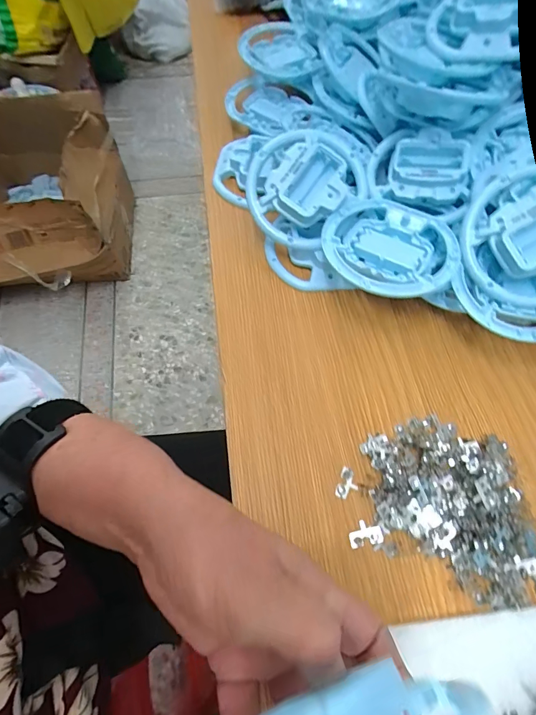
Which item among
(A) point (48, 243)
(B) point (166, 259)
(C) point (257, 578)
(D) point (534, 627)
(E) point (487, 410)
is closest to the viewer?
(C) point (257, 578)

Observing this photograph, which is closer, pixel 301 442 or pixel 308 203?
pixel 301 442

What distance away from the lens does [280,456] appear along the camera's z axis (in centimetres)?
28.1

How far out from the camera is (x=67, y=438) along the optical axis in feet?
0.756

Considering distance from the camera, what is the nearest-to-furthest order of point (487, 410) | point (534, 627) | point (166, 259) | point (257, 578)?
point (257, 578) → point (534, 627) → point (487, 410) → point (166, 259)

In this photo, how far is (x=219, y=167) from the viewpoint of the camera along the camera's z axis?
40.8cm

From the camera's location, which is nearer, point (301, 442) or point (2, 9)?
point (301, 442)

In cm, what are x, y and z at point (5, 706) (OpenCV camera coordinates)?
(-13.6, 18.1, 20.3)

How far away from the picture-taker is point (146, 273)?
1.346 metres

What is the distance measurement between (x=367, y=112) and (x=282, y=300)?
221mm

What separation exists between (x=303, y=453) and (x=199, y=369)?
89.9 centimetres

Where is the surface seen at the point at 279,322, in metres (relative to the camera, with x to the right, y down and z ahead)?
(0.010, -0.029, 0.332)

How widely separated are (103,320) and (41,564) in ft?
3.503

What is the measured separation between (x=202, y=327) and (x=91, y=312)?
0.376 m

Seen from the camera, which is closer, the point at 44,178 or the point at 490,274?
the point at 490,274

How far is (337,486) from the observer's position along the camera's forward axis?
27.3 cm

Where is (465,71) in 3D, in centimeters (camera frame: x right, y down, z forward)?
(16.5, -23.9, 32.8)

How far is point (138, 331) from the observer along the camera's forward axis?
1.216 metres

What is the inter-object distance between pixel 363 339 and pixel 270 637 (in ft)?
0.748

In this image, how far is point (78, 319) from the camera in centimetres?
127.2

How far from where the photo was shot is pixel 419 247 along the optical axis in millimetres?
318

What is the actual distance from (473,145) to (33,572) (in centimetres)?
48.1

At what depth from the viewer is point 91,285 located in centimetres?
130.7
